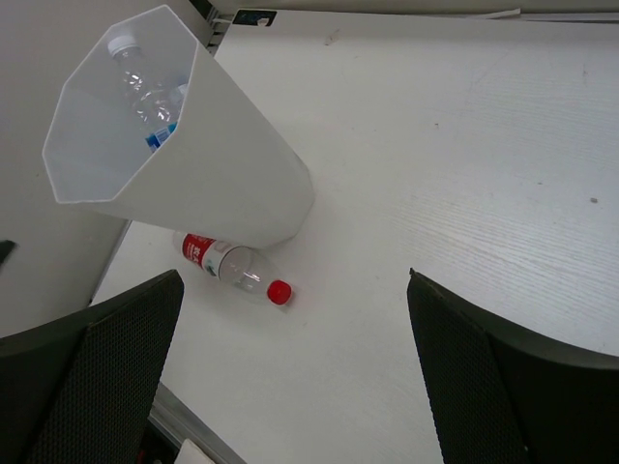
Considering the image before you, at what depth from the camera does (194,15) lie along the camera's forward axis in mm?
826

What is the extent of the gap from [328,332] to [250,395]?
15.0 centimetres

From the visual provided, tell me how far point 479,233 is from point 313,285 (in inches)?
8.97

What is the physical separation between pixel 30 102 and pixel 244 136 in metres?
0.481

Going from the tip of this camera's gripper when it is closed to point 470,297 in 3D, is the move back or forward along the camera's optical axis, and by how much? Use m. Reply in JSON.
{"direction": "forward", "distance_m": 0.291}

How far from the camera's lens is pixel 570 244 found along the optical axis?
40.8 centimetres

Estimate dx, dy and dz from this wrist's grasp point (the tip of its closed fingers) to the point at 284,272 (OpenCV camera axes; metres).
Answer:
(-0.031, 0.035, 0.418)

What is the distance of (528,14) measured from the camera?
0.503 m

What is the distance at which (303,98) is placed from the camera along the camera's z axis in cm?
64.0

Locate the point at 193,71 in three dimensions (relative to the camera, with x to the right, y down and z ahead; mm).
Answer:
(-100, -144, 324)

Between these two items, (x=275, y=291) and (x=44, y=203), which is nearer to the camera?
(x=275, y=291)

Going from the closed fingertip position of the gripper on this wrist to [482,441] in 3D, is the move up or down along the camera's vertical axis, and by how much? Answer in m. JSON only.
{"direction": "down", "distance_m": 0.030}

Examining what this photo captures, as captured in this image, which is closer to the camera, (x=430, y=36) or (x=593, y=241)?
(x=593, y=241)

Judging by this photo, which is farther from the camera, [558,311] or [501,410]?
[558,311]

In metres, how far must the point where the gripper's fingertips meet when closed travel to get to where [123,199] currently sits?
0.247

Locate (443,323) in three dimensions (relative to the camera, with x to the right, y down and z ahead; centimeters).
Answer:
(3.9, 2.5, 11.0)

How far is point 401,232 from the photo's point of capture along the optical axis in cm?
49.9

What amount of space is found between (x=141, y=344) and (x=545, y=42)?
0.580 metres

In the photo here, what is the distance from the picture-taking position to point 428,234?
0.483 metres

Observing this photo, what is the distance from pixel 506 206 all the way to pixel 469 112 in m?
0.141

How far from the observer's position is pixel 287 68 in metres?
0.675

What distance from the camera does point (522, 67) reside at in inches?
19.02

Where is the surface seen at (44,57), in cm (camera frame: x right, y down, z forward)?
(-44.5, -30.3, 62.8)

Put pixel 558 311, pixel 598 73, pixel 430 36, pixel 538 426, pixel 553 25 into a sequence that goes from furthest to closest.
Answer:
pixel 430 36 > pixel 553 25 > pixel 598 73 > pixel 558 311 > pixel 538 426

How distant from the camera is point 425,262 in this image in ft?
1.558

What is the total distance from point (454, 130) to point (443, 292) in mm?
442

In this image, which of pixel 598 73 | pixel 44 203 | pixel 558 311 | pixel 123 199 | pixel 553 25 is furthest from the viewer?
pixel 44 203
